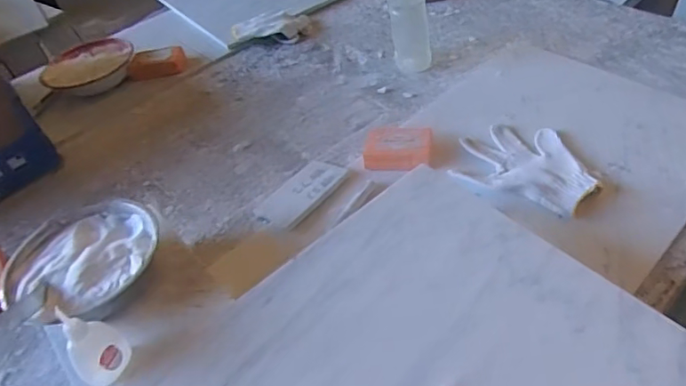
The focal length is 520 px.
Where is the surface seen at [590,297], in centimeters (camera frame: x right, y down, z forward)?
(21.9, 9.2, 44.2)

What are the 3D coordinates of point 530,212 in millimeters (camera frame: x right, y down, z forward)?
(232, 23, 621)

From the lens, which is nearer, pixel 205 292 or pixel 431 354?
pixel 431 354

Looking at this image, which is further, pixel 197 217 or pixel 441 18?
pixel 441 18

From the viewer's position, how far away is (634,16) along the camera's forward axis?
929 mm

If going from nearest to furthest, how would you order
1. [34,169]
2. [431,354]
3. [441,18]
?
1. [431,354]
2. [34,169]
3. [441,18]

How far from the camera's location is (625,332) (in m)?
0.41

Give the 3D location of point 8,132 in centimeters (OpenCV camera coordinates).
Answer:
(-47.6, -8.9, 79.1)

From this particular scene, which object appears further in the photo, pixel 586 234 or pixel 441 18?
pixel 441 18

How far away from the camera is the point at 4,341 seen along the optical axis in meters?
0.66

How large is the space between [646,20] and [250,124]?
753 millimetres

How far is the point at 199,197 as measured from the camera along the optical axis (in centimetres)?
77.5

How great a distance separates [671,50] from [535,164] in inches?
15.78

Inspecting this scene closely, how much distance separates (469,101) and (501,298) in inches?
17.06

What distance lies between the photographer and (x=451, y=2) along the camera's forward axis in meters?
1.06

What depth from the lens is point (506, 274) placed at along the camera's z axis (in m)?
0.47

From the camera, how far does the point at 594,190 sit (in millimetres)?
611

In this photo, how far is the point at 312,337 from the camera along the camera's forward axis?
0.47 m

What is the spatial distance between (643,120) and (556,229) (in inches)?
10.14

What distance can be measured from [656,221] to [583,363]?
11.01 inches

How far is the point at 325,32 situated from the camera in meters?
1.04

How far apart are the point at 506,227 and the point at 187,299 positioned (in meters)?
0.33

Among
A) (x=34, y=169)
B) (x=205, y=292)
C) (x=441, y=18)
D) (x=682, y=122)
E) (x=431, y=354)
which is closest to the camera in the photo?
(x=431, y=354)
